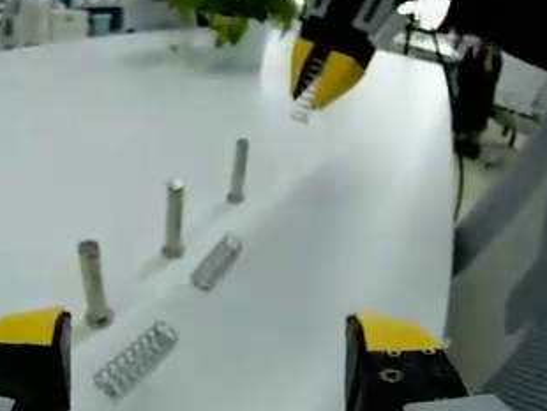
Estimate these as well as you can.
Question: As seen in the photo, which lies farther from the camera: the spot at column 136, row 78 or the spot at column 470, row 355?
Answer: the spot at column 136, row 78

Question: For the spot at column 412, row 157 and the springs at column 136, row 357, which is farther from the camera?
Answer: the spot at column 412, row 157

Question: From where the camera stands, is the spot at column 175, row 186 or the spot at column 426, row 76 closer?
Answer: the spot at column 175, row 186

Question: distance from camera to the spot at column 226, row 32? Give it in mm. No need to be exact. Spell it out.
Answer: seven hundred eighty-four millimetres

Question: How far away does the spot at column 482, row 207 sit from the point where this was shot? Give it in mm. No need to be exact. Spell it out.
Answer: three hundred forty-seven millimetres

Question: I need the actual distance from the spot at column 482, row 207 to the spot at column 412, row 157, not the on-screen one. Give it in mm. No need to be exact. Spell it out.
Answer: one hundred eighty-two millimetres

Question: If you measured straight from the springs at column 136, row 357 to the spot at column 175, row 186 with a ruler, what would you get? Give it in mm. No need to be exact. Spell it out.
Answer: one hundred fifteen millimetres

